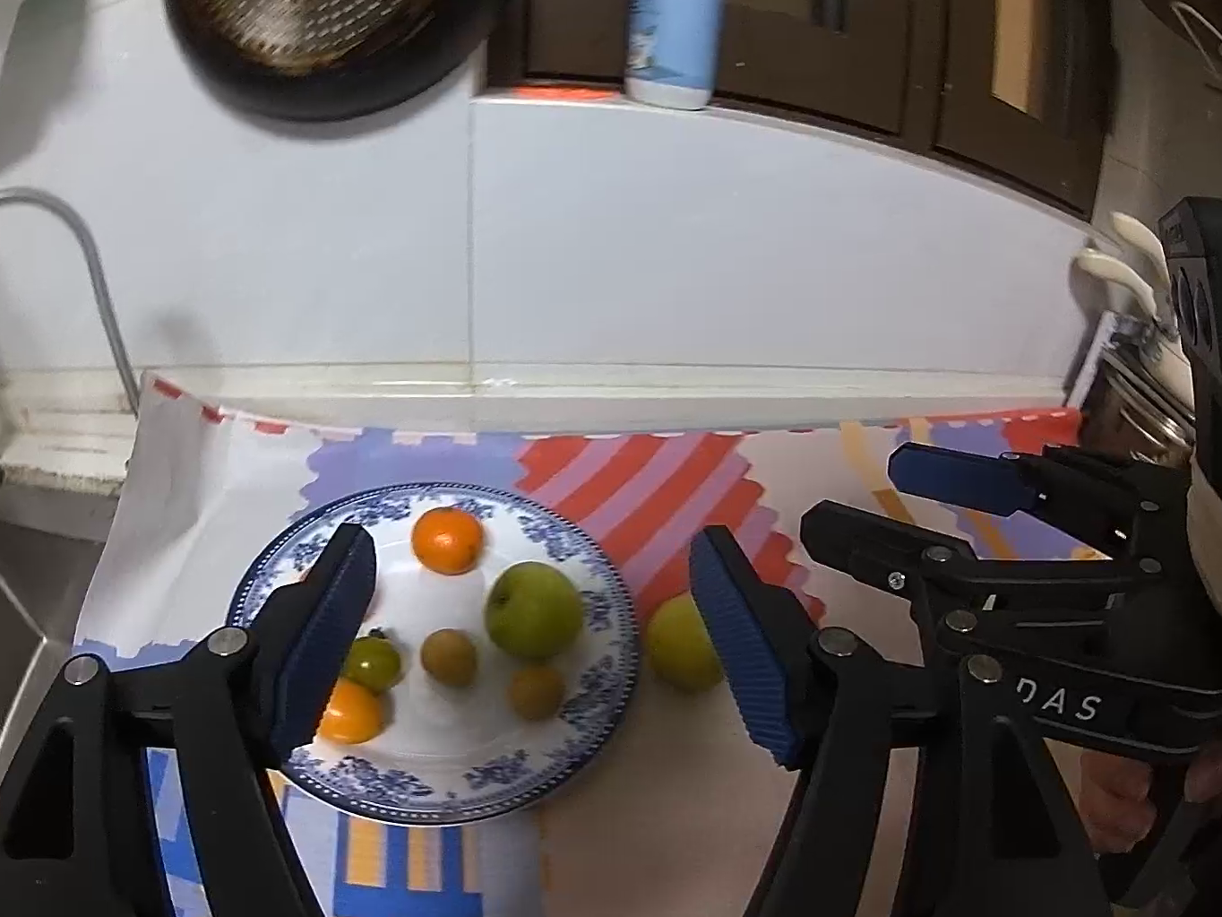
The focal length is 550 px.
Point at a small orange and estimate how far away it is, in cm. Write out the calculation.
Location: (446, 540)
Edges: (413, 527), (479, 551)
Size in pixels = sqrt((479 - 413)^2 + (551 - 527)^2) = 70 px
Physical size: about 3.8 cm
Depth = focal length * physical size / size in pixels = 550 * 3.8 / 70 = 29.9 cm
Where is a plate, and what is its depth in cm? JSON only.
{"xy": [456, 758], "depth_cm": 20.4}
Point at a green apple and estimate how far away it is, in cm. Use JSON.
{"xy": [536, 609], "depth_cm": 23.9}
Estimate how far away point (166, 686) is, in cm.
6.4
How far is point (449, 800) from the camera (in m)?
0.18
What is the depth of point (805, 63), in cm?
34.4
